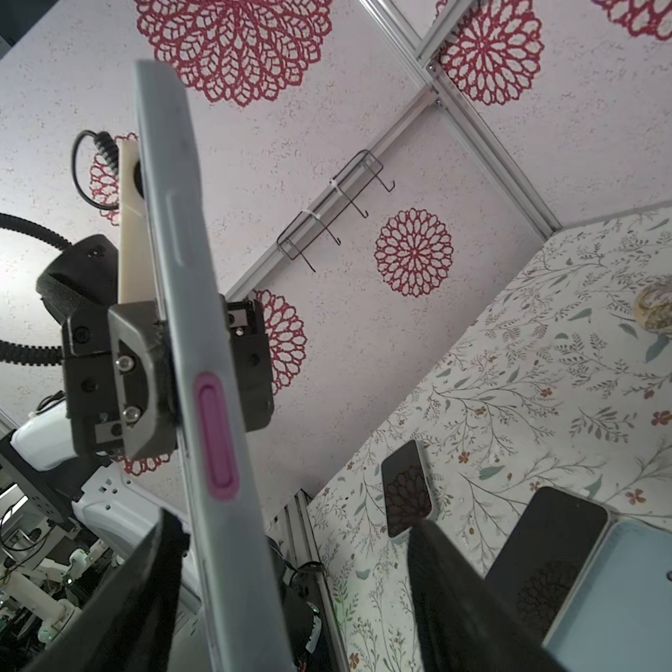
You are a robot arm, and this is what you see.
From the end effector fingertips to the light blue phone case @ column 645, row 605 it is 32cm.
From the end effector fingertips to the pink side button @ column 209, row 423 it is 4cm.
